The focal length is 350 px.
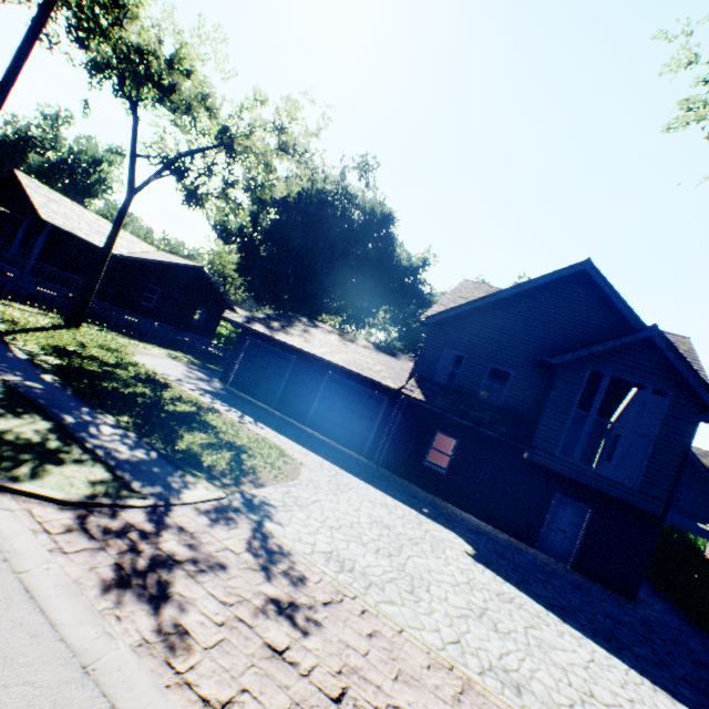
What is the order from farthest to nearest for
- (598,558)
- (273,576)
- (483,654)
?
(598,558) → (483,654) → (273,576)

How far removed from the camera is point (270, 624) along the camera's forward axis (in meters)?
4.27

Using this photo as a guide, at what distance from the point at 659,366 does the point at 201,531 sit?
14666mm

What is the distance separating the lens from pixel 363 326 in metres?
56.4

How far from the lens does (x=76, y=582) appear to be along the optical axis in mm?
3783

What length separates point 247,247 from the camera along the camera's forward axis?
136ft

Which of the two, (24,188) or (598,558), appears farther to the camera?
(24,188)

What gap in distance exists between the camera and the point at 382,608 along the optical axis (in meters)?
5.66

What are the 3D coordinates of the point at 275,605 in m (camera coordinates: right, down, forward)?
(-1.03, 3.27, 4.61)

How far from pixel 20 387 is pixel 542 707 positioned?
1122 centimetres

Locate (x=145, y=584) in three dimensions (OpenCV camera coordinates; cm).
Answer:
(-242, 267, 411)

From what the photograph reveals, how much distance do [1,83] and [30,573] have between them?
9.60 m

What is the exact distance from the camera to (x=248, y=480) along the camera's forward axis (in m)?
8.36

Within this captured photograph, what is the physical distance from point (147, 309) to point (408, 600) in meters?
28.4

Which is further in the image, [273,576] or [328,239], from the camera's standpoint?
[328,239]

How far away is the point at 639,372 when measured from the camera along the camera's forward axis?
12.3 metres

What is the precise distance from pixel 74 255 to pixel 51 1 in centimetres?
2539

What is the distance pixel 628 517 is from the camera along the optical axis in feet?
41.0

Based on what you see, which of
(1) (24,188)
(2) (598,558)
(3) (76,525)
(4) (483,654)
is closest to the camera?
(3) (76,525)

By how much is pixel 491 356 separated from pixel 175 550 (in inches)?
534

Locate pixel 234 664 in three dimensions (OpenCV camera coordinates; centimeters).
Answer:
(-122, 314, 360)

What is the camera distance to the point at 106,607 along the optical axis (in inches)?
143
